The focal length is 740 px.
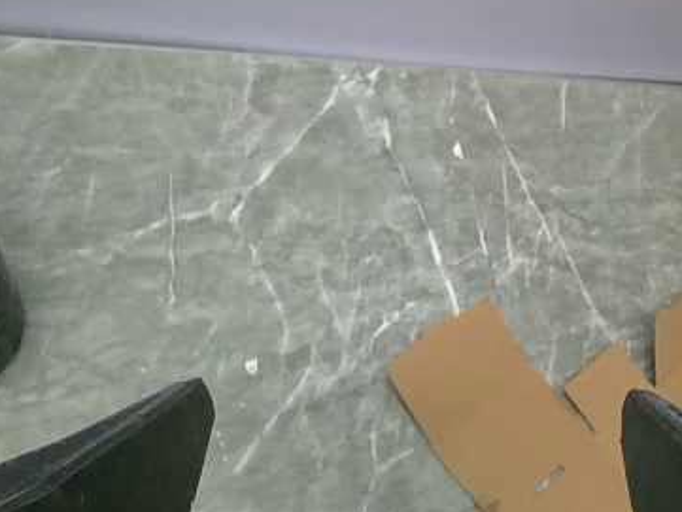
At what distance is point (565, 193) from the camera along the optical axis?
1.967ft

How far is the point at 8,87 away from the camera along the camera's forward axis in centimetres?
55.8

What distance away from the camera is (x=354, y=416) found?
0.465 meters

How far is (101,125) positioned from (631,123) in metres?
0.448

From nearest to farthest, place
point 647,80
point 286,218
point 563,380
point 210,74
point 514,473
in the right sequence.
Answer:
point 514,473
point 563,380
point 286,218
point 210,74
point 647,80

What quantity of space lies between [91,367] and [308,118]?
252 millimetres

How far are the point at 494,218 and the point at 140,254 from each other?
259 millimetres

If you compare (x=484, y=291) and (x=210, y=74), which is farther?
(x=210, y=74)

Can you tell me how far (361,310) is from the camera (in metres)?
0.507

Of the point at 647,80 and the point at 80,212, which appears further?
the point at 647,80

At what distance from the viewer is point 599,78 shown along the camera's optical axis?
0.689m

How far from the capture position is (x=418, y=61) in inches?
25.59

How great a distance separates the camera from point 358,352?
0.490m

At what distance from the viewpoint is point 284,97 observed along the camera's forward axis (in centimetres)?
60.1

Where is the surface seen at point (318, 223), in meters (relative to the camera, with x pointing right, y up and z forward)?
(-0.015, 0.022, 0.541)

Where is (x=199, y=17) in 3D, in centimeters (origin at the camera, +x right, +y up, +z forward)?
(-10.6, 18.2, 60.3)

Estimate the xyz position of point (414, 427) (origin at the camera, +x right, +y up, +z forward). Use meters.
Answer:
(0.048, -0.111, 0.468)

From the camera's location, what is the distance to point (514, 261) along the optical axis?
1.814 feet

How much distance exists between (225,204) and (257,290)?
71 millimetres

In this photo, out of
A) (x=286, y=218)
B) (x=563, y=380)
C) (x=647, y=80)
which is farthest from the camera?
(x=647, y=80)

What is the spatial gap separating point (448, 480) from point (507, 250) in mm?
189

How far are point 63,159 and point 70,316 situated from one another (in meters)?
0.121

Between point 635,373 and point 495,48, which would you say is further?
point 495,48
